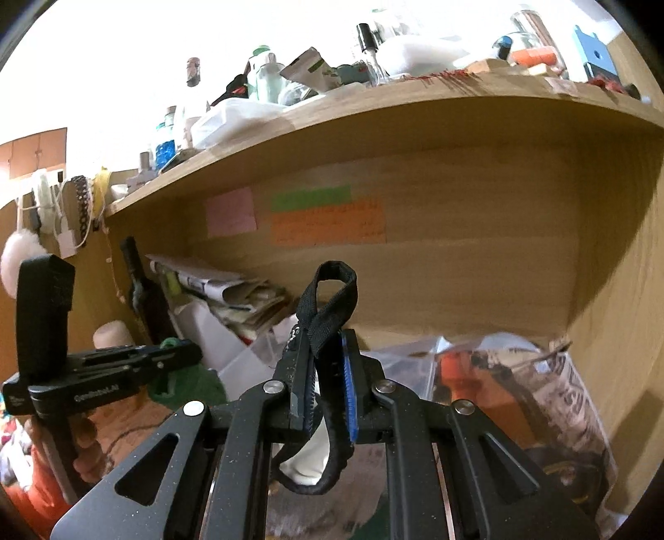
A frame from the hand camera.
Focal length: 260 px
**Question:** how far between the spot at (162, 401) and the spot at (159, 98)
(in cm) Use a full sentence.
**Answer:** A string stretched from the spot at (162, 401) to the spot at (159, 98) would measure 78.3 cm.

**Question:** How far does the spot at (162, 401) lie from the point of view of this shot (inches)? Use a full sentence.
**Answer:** Relative to the camera, the spot at (162, 401) sits at a depth of 5.9 in.

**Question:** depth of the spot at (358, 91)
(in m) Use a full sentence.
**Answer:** Relative to the camera, the spot at (358, 91) sits at a depth of 0.128 m.

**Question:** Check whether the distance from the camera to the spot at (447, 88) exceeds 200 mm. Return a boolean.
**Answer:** false

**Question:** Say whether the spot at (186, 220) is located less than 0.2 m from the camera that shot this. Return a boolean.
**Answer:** false

